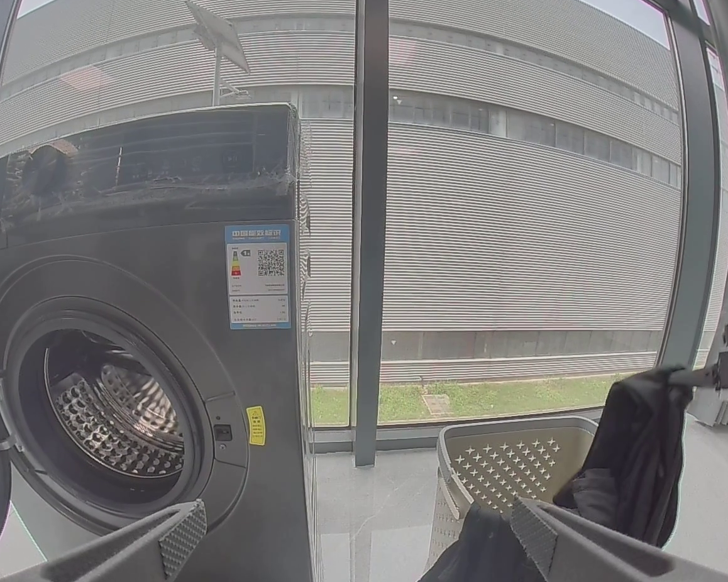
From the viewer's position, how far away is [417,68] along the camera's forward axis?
2.960 ft

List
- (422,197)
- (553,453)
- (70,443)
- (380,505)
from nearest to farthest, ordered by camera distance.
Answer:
1. (70,443)
2. (553,453)
3. (380,505)
4. (422,197)

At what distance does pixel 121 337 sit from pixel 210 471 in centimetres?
20.9

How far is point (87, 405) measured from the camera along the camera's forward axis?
46.5 centimetres

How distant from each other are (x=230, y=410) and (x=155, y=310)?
14.7cm

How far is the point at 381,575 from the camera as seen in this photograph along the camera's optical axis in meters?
0.555

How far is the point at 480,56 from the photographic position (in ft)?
3.019

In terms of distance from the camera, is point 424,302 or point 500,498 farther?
point 424,302

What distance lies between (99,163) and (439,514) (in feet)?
2.487

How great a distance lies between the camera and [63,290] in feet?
1.014

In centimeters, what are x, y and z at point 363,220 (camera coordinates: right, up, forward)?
(-0.2, 18.4, 84.8)

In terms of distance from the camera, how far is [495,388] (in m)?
1.129

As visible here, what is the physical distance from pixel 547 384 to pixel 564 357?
0.130 metres

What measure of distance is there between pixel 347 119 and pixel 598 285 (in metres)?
1.077

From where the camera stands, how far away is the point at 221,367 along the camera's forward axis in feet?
1.119

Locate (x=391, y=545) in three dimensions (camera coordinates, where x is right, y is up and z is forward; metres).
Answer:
(0.075, -0.616, 0.645)

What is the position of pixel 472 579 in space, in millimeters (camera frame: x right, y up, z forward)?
(159, -396, 335)

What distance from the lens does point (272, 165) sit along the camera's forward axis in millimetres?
308

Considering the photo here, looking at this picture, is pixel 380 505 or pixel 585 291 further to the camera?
pixel 585 291

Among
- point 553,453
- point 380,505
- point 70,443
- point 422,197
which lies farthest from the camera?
point 422,197

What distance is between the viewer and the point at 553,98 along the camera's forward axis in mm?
971

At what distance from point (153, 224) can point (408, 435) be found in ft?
3.371

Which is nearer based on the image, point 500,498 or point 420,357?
point 500,498
